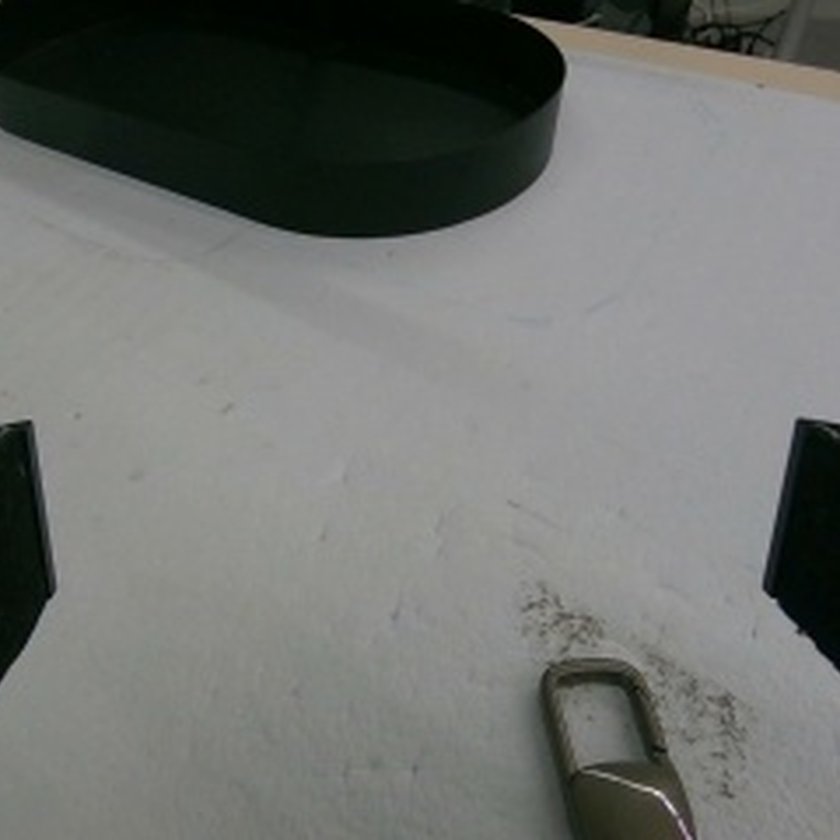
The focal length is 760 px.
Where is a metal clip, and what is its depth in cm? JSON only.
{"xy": [628, 796], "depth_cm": 13.7}
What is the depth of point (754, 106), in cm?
32.3
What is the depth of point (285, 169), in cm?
26.4
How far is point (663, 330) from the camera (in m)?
0.230
